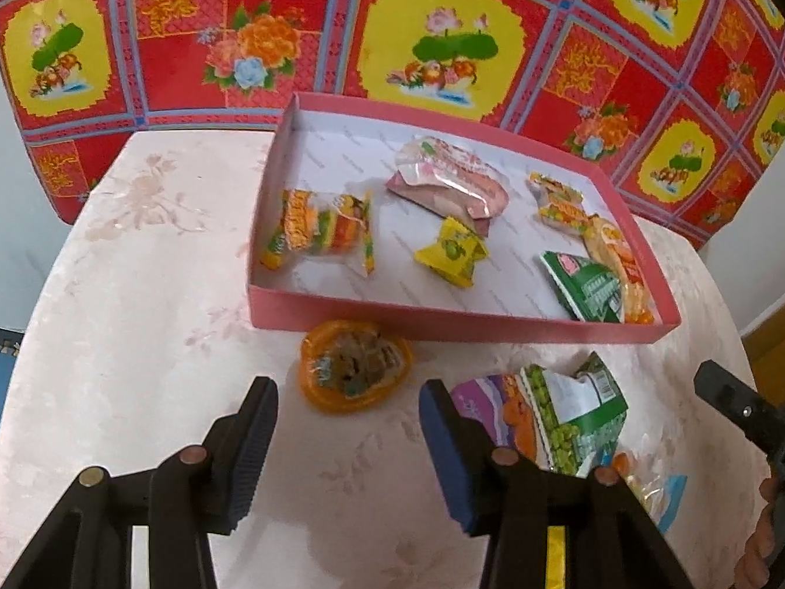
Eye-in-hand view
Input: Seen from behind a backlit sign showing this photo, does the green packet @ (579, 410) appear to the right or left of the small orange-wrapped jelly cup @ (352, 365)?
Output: left
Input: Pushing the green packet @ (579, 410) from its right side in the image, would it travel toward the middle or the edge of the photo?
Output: the middle
